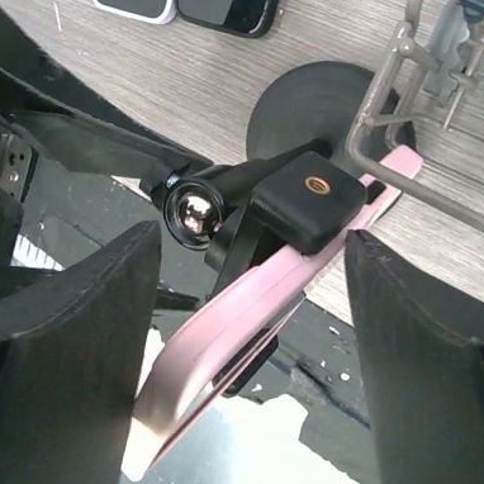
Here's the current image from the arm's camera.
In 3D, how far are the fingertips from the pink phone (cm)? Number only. 3.0
